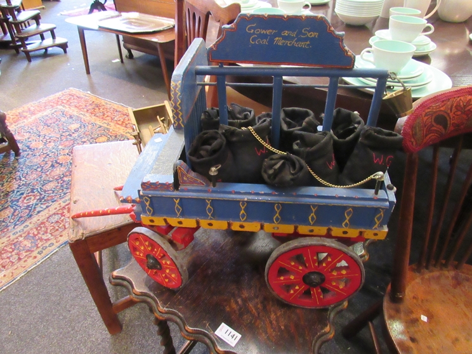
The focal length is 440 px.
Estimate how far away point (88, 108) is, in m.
2.48
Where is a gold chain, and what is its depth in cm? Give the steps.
Pixel: (322, 181)
Edges: (242, 128), (382, 179)
Size in pixels = sqrt((382 - 242)^2 + (179 - 128)^2) = 149 px
Real size ≈ 24.3 cm
Distance = focal length * real size / size in pixels = 440 * 24.3 / 149 = 71.8 cm
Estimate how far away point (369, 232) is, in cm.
77.6
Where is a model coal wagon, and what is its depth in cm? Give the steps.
Pixel: (266, 163)
Edges: (271, 290), (274, 16)
Size in pixels = sqrt((274 - 271)^2 + (290 - 16)^2) = 274 px
Real size ≈ 48.7 cm
Distance = focal length * real size / size in pixels = 440 * 48.7 / 274 = 78.2 cm
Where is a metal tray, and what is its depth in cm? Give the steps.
Pixel: (137, 23)
Edges: (98, 23), (174, 23)
Size in pixels = 174 - 98 = 76 px
Real size ≈ 44.7 cm
Distance = focal length * real size / size in pixels = 440 * 44.7 / 76 = 258.8 cm
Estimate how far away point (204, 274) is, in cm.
90.2
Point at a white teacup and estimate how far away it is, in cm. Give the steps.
Pixel: (389, 54)
Edges: (360, 56), (412, 54)
Size in pixels = sqrt((412 - 360)^2 + (56 - 54)^2) = 52 px
Real size ≈ 11.5 cm
Distance = focal length * real size / size in pixels = 440 * 11.5 / 52 = 97.3 cm
